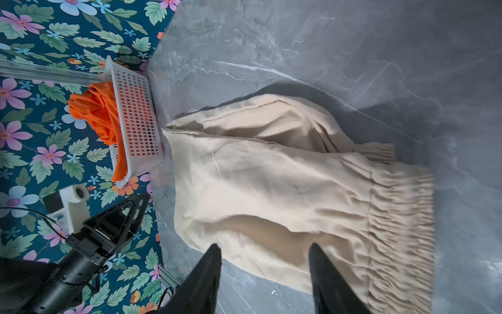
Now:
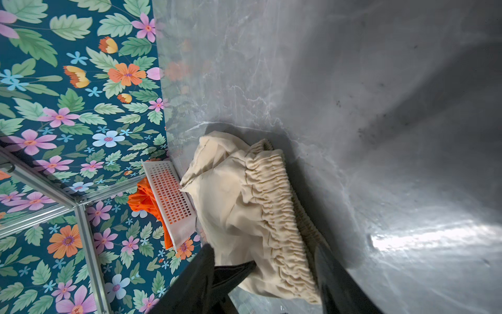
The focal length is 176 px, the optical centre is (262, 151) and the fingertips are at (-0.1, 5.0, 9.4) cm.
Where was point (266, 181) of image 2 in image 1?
[404, 203]
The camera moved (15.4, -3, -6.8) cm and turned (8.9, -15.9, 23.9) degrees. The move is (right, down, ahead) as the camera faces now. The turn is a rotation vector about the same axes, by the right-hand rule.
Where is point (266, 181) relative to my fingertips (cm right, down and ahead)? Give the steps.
In image 1: (404, 203)
Lens distortion: small
Corrected for the turn = (404, 203) rotated by (-8.9, 15.9, -23.9) degrees = (542, 156)
Shift in x = 542 - 266 = 276 px
Pixels from centre = 542 - 262 = 280 px
Depth = (focal length · move right - pixels from centre · move ahead) / shift = (176 · 15.4 - 280 · (-6.8)) / 276 = (2710.4 - (-1904)) / 276 = 4614.4 / 276 = 16.7 cm
Right of the camera ≈ 0.5 cm
Down from the camera ≈ 2.7 cm
Offset = (right, down, depth) - fingertips = (0.5, 2.7, 16.7) - (-0.1, 5.0, 9.4) = (0.6, -2.3, 7.3) cm
Between the fingers? no
